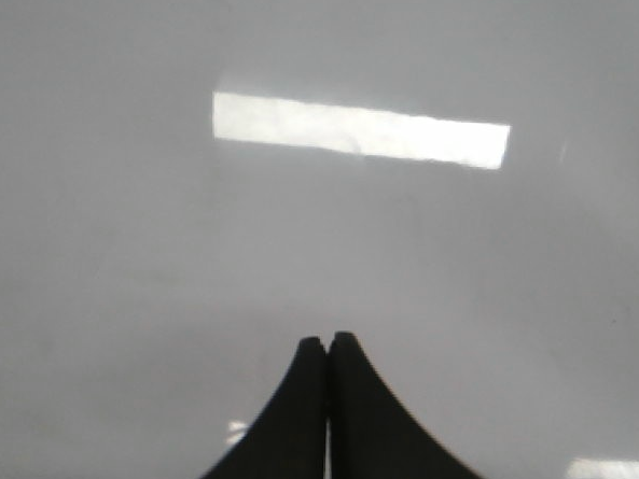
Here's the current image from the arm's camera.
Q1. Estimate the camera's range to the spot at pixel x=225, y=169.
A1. 21.0 centimeters from the camera.

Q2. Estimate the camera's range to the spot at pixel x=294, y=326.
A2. 19.5 centimeters from the camera.

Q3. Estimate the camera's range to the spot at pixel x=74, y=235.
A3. 20.1 centimeters from the camera.

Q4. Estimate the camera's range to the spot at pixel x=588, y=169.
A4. 21.7 centimeters from the camera.

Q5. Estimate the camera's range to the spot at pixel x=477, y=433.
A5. 19.0 centimeters from the camera.

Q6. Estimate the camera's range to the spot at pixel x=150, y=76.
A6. 21.9 centimeters from the camera.

